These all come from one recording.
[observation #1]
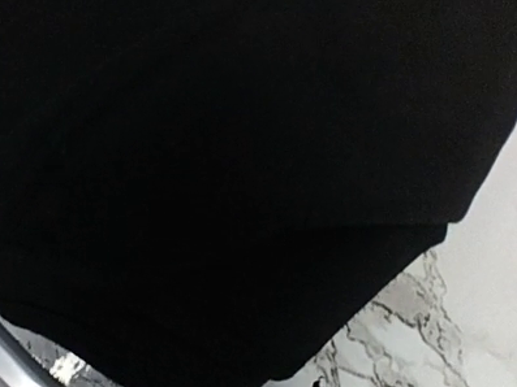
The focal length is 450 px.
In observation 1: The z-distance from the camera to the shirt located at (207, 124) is 4.8 in.
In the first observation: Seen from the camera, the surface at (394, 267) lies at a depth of 5.0 in.
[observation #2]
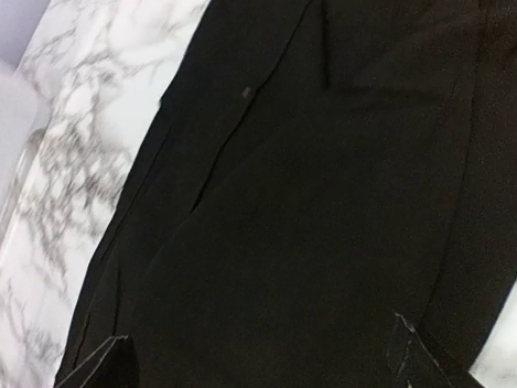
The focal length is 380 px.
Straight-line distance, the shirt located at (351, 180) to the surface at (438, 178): 1.8 in.
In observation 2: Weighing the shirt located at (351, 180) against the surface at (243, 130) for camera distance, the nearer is the shirt located at (351, 180).
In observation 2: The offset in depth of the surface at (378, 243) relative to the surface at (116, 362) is 4.2 in.
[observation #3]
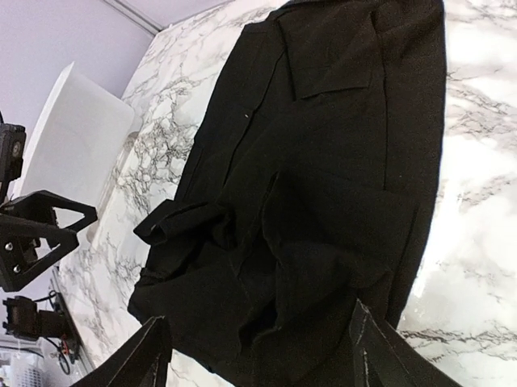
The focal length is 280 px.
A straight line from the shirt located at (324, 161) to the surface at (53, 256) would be 9.5 in long.
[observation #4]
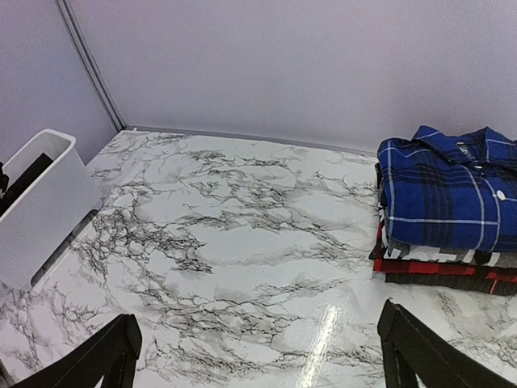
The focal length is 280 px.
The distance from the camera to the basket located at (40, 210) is 16.8 in.
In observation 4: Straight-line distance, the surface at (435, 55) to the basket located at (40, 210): 29.5 in.
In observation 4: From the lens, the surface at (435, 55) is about 13.4 in away.
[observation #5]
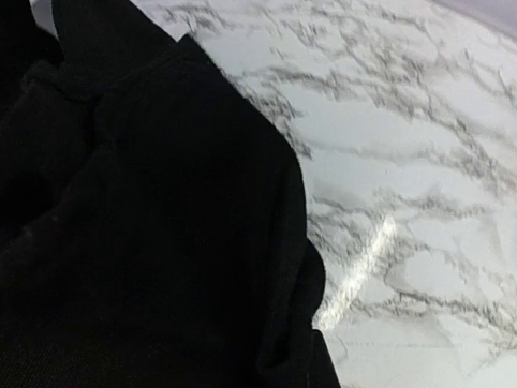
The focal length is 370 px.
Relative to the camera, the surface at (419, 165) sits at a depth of 14.2 in.
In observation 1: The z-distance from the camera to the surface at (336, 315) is 4.9 in.
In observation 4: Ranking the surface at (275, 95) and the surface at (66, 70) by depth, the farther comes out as the surface at (66, 70).
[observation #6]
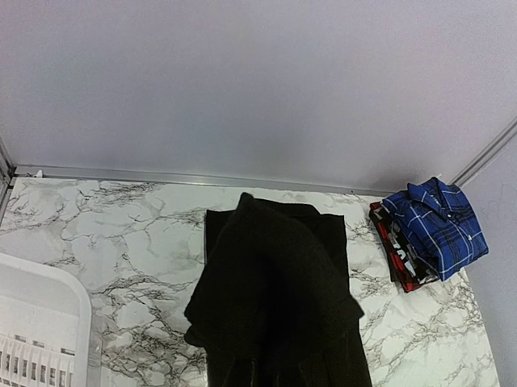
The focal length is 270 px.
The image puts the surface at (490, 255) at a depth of 23.8 in.
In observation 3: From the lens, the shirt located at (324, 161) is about 8.5 in away.
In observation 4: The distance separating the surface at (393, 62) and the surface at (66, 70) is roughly 33.0 in.
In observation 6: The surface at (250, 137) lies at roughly 18.7 in from the camera.
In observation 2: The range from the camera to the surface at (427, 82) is 7.2 in.
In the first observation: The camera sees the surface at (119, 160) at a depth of 4.7 in.
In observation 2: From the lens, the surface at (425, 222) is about 7.0 in away.
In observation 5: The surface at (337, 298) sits 12.8 in from the camera.
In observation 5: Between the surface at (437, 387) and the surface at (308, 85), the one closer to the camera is the surface at (437, 387).
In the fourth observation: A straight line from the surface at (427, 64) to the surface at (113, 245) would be 25.5 in long.
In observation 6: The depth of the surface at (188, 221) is 18.2 in.
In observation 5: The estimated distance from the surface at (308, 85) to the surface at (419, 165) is 6.2 in.
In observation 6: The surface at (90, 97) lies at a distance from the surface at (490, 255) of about 40.4 in.
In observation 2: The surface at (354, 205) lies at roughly 7.7 in from the camera.
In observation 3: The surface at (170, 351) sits 3.7 in from the camera.
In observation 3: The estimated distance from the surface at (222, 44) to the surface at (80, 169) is 12.2 in.
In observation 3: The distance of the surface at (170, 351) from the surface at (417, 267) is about 6.1 in.
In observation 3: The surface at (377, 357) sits 2.9 in from the camera.
